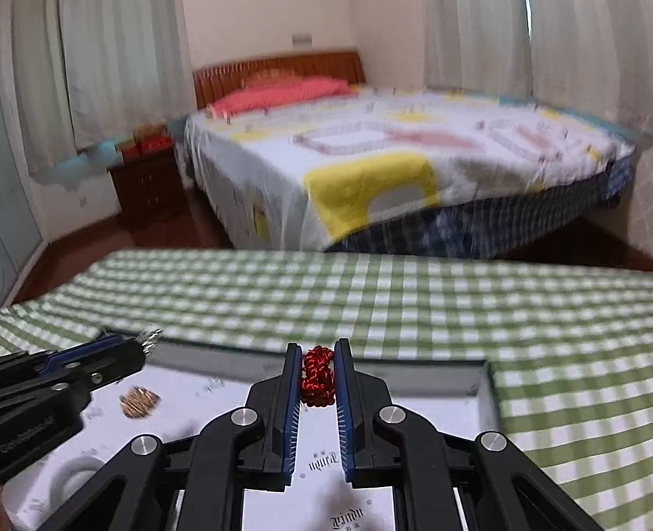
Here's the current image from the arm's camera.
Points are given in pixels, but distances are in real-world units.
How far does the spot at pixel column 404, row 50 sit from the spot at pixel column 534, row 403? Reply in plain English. Around 2.46 m, point to point.
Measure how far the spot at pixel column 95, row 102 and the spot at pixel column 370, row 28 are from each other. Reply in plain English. Around 2.14 m.
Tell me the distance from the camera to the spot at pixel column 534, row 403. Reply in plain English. Its depth is about 0.19 m.
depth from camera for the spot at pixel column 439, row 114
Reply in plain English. Its depth is about 0.93 m.
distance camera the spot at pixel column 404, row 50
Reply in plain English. The spot at pixel column 404, row 50 sits about 1.96 m away.
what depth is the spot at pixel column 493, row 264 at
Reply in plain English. Approximately 0.37 m.
